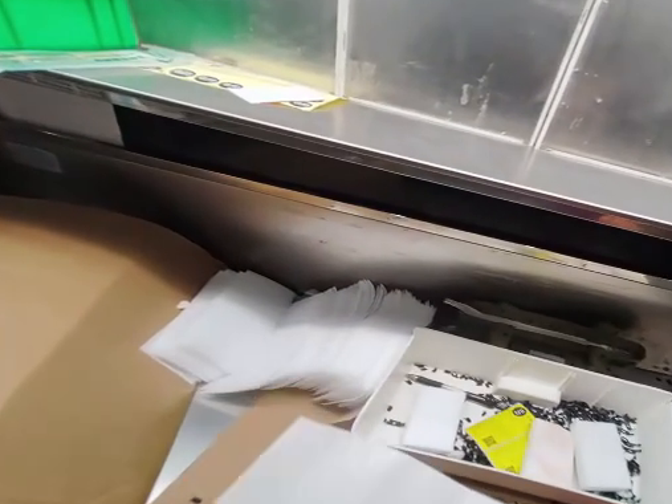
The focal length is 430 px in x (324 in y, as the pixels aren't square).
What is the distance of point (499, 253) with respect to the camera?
582 millimetres

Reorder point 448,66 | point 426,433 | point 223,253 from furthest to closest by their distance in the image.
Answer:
point 223,253
point 426,433
point 448,66

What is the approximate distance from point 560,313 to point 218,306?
48.0 centimetres

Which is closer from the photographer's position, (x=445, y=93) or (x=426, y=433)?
(x=445, y=93)

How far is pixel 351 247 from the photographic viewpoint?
679 mm

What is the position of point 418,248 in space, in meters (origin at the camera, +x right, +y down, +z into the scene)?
(0.113, -0.007, 0.628)

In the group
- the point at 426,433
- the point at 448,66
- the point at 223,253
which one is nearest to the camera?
the point at 448,66

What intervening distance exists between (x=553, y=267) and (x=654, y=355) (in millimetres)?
322

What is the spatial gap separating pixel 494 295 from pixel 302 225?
1.008 ft

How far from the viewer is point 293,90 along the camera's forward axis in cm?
48.6

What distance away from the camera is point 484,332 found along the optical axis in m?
0.601

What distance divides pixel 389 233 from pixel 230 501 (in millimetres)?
422

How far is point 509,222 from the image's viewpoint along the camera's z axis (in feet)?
1.939

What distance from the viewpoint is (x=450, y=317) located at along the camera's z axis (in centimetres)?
65.8

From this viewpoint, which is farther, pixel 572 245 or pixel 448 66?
pixel 572 245

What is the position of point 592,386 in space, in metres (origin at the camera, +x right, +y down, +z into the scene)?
(0.333, 0.246, 0.505)

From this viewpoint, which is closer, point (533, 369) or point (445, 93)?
point (445, 93)

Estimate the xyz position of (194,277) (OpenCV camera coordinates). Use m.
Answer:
(-0.182, 0.052, 0.745)

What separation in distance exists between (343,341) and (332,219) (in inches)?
8.88

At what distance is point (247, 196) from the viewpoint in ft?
2.322

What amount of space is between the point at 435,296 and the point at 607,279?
26.2cm

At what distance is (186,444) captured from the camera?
0.571 metres

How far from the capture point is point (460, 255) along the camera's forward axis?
1.977 feet
